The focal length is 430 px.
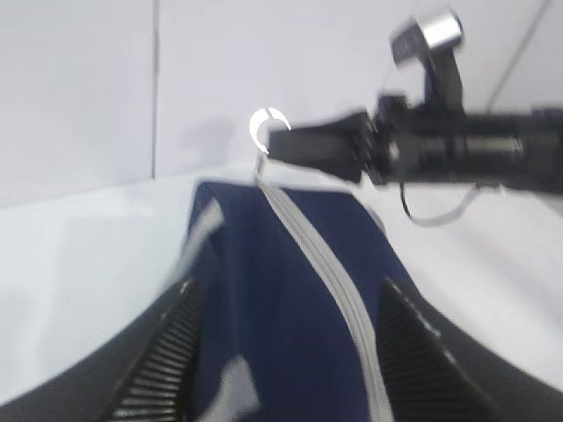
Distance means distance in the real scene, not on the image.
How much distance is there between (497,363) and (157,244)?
1.451 feet

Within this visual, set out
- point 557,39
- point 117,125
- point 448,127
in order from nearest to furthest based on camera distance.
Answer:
point 448,127 → point 117,125 → point 557,39

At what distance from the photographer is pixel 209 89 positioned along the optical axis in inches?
21.68

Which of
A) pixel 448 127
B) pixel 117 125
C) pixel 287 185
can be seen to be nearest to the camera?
pixel 448 127

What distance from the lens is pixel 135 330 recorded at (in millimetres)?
89

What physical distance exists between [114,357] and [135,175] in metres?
0.52

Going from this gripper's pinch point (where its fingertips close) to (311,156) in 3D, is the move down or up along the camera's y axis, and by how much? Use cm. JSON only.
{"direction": "up", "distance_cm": 6.6}

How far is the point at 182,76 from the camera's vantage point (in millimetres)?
517

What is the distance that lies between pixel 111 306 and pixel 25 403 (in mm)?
375

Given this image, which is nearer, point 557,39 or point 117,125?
point 117,125

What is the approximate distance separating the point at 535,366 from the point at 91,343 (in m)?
0.45

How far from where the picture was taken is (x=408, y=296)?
0.343 feet

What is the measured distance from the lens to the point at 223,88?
22.08 inches

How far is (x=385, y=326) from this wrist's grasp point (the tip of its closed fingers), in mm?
26

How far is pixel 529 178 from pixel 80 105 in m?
0.44

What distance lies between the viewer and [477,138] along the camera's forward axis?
31.8cm

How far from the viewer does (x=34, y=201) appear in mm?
504

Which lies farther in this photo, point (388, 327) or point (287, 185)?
point (287, 185)

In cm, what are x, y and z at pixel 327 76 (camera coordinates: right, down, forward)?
(7.0, -18.2, 65.5)

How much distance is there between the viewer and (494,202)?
70.7 centimetres

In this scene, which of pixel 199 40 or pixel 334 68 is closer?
pixel 199 40

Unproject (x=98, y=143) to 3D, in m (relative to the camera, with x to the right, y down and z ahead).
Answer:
(-0.215, -0.063, 0.511)

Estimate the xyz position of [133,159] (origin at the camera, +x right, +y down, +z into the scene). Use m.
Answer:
(-0.189, -0.048, 0.553)

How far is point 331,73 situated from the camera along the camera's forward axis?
2.143 feet

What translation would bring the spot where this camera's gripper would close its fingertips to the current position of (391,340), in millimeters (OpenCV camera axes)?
(24, -1, -15)

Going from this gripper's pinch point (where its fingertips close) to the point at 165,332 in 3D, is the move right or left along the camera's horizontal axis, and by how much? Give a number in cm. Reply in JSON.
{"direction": "left", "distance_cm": 2.6}

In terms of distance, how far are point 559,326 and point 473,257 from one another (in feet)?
0.41
